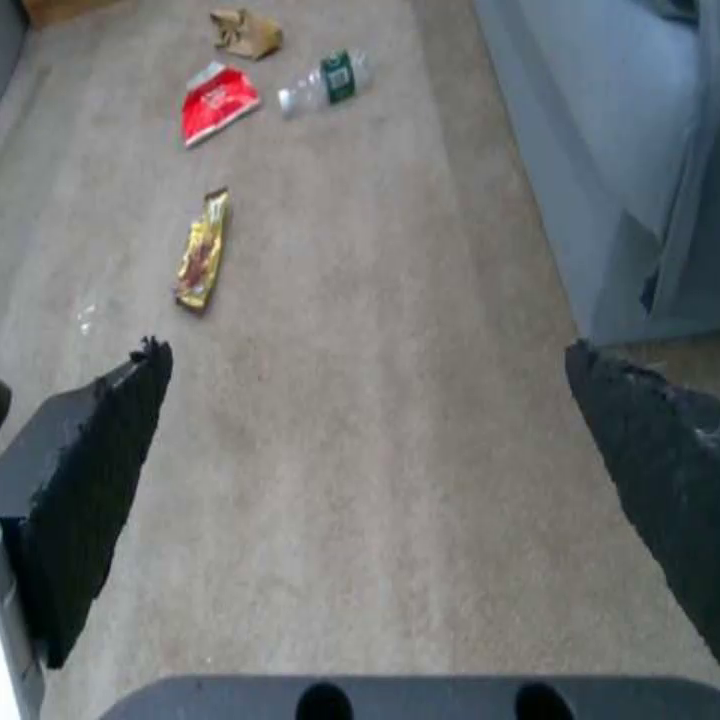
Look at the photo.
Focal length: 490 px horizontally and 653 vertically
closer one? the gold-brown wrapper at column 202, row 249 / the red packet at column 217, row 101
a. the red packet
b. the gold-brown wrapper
b
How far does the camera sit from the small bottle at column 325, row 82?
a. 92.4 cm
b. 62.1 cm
a
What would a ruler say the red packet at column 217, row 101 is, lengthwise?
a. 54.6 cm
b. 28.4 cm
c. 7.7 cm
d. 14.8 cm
d
